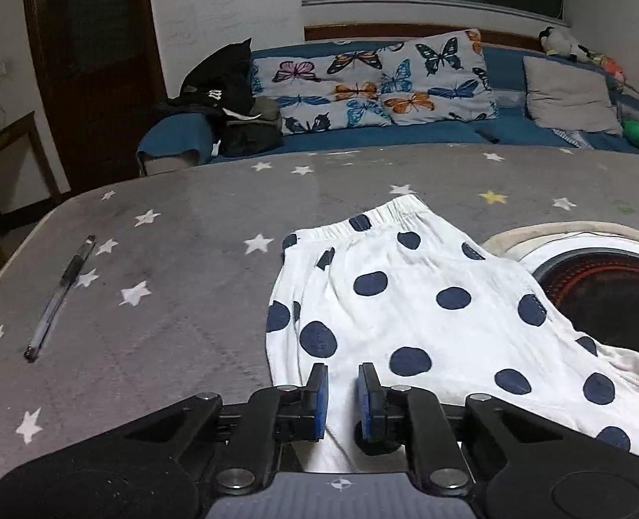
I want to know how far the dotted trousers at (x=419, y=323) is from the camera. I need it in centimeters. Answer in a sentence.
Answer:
Measured from the camera, the dotted trousers at (x=419, y=323) is 18.2 centimeters away.
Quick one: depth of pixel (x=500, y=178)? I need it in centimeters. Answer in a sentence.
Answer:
The distance from the camera to pixel (x=500, y=178) is 33.5 centimeters.
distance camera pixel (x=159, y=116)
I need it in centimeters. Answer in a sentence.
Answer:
Pixel (x=159, y=116) lies at roughly 128.2 centimeters from the camera.
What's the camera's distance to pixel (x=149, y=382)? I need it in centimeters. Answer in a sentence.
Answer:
From where the picture was taken, pixel (x=149, y=382) is about 18.0 centimeters away.
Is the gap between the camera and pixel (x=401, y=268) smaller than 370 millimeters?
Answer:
yep
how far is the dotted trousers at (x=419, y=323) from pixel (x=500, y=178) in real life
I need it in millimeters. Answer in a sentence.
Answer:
Pixel (x=500, y=178) and the dotted trousers at (x=419, y=323) are 232 millimeters apart.
